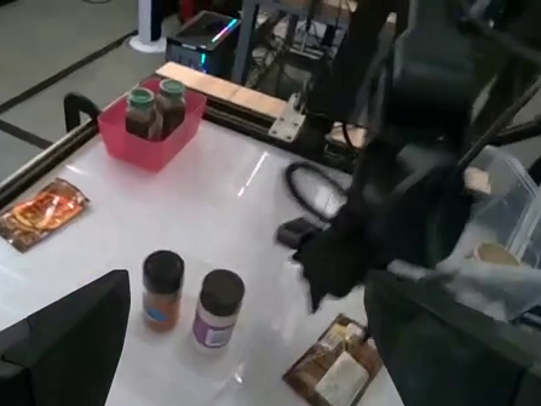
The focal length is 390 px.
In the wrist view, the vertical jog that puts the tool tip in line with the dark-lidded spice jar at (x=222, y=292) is 145 mm down.
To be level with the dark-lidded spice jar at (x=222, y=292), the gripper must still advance 248 mm.
